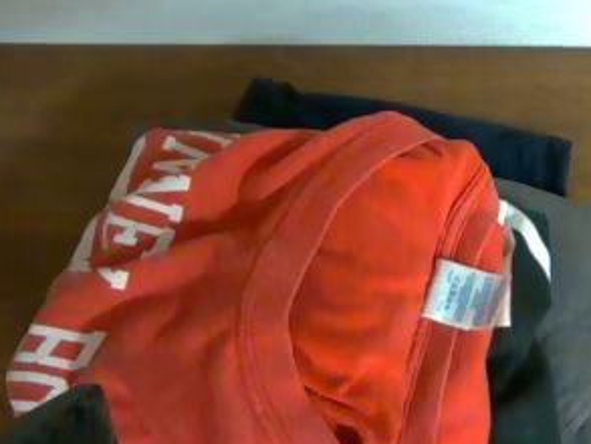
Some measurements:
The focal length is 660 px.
Which one is more in the foreground, the spot at 220,412 or the spot at 69,144? Answer in a sentence.
Of the spot at 220,412 and the spot at 69,144, the shallower in depth is the spot at 220,412.

Report the depth value at the spot at 67,7. [cm] Answer in a sentence.
The distance from the camera to the spot at 67,7 comes out to 49.0 cm.

Depth of the spot at 156,89 from the viewer in cm? Answer in a sentence.
Measured from the camera, the spot at 156,89 is 51.3 cm away.

What margin of depth does the spot at 477,83 have over the spot at 224,208 in cm? Answer in a sentence.
Relative to the spot at 224,208, the spot at 477,83 is further back by 13.4 cm.

The spot at 567,89 — depth in cm? Answer in a sentence.
The distance from the camera to the spot at 567,89 is 45.4 cm.

How far off is the spot at 224,208 from the spot at 67,7 in cm? Answer in a sentence.
A straight line from the spot at 67,7 to the spot at 224,208 would be 24.5 cm long.

